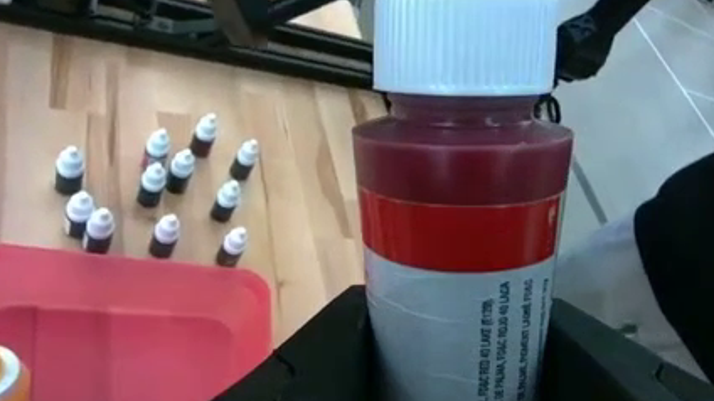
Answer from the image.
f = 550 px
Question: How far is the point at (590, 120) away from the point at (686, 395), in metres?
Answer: 3.127

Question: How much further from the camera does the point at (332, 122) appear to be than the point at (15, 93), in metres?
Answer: 0.154

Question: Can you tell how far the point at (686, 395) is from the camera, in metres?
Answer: 0.061

